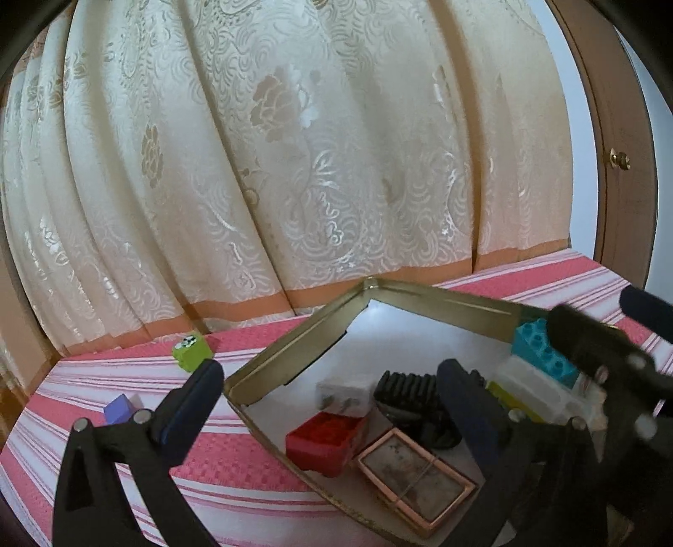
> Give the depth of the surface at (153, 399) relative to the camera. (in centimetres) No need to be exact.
24 cm or so.
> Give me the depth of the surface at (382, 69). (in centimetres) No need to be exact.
Roughly 22 cm from the viewpoint.
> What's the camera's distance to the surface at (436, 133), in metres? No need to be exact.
The camera is 0.24 m from the surface at (436, 133).
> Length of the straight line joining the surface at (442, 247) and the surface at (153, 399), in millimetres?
Estimated: 422 mm.
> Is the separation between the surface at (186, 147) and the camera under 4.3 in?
Nope
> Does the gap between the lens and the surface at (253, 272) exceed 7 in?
Yep
